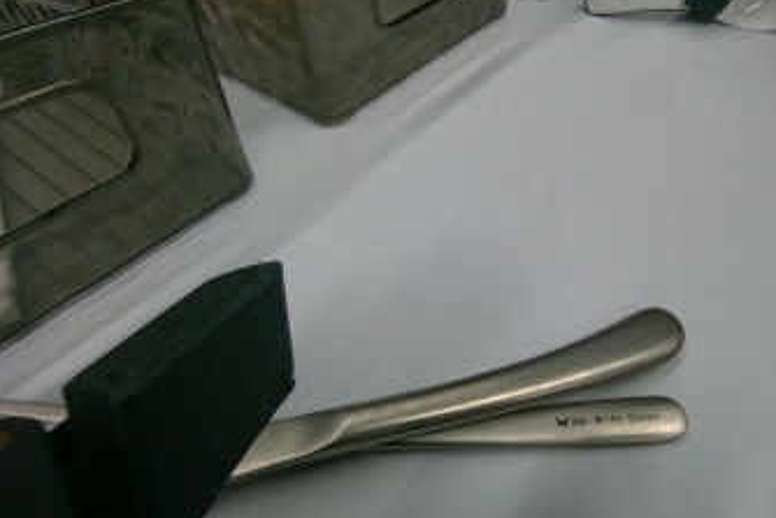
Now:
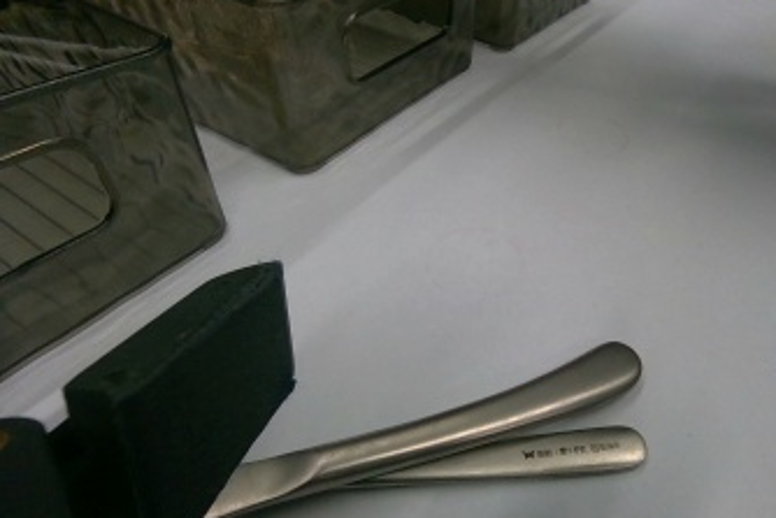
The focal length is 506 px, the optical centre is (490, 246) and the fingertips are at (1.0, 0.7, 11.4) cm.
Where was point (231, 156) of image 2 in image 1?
[256, 106]
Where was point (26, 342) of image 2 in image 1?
[58, 291]
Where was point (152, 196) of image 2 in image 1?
[175, 145]
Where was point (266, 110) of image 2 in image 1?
[292, 58]
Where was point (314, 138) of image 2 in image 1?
[342, 88]
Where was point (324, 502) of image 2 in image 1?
[351, 463]
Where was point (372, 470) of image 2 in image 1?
[400, 433]
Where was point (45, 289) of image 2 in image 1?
[74, 238]
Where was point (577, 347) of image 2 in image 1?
[615, 312]
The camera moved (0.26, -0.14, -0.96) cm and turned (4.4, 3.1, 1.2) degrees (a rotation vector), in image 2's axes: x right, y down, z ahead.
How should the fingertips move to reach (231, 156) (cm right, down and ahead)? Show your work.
Match in image 1: (256, 106)
Lens distortion: small
Corrected for the turn = (256, 106) rotated by (-4.4, -3.1, -1.2) degrees = (224, 149)
Disparity in x = 224 - 231 = -7 px, too small to triangulate
Depth ≈ 23.7 cm
Right of the camera = (x - centre x) * depth / focal length = (231 - 490) * 23.7 / 506 = -12.1 cm
Down from the camera = (y - centre y) * depth / focal length = (156 - 246) * 23.7 / 506 = -4.2 cm
From the fingertips = (right, down, depth) - fingertips = (-12.1, -4.2, 23.7) - (1.0, 0.7, 11.4) = (-13.1, -4.9, 12.3) cm
Between the fingers? no
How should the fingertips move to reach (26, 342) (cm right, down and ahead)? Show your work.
Match in image 1: (58, 291)
Lens distortion: small
Corrected for the turn = (58, 291) rotated by (-4.4, -3.1, -1.2) degrees = (5, 344)
Disparity in x = 5 - 26 = -21 px
Pixels from centre = 5 - 490 = -485 px
Depth = (focal length * move right - pixels from centre * move ahead) / disparity = (506 * 0.26 - (-485) * (-0.96)) / (-21) = (131.56 - 465.6) / (-21) = -334.04 / (-21) = 15.9 cm
Right of the camera = (x - centre x) * depth / focal length = (26 - 490) * 15.9 / 506 = -14.6 cm
Down from the camera = (y - centre y) * depth / focal length = (342 - 246) * 15.9 / 506 = 3.0 cm
From the fingertips = (right, down, depth) - fingertips = (-14.6, 3.0, 15.9) - (1.0, 0.7, 11.4) = (-15.6, 2.3, 4.5) cm
Between the fingers? no
